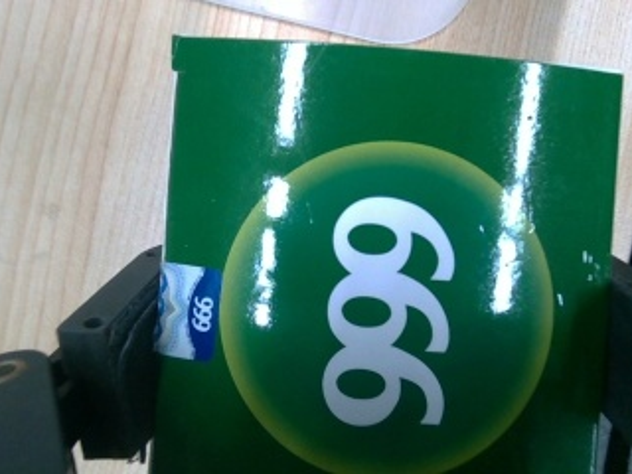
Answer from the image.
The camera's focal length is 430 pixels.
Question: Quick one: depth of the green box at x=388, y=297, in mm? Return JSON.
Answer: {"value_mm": 71}

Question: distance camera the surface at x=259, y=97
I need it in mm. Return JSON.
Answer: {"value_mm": 71}

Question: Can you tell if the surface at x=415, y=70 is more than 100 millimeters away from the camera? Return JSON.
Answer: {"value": false}

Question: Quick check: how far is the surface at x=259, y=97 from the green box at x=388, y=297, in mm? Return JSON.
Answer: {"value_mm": 39}

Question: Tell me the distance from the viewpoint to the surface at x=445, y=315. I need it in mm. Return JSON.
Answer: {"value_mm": 71}

